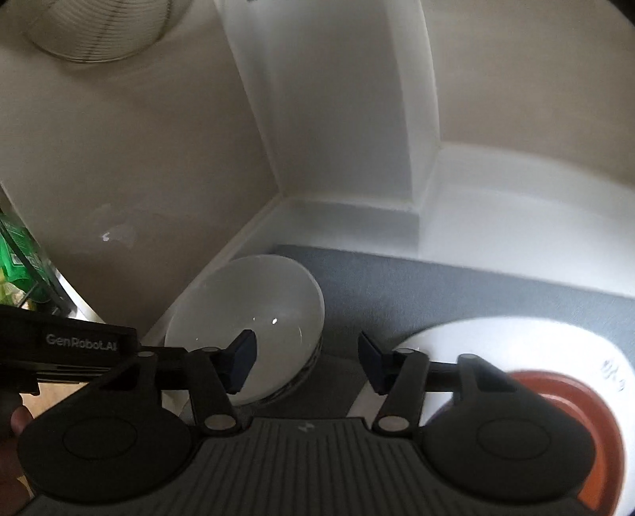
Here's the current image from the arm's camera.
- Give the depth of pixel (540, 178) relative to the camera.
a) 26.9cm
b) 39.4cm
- a)
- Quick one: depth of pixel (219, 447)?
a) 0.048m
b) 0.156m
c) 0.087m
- a)
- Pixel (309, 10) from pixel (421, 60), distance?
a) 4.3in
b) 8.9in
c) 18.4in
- a)
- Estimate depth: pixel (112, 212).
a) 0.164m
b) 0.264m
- a)
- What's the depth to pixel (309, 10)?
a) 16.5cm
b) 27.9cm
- a)
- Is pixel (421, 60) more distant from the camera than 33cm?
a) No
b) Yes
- a)
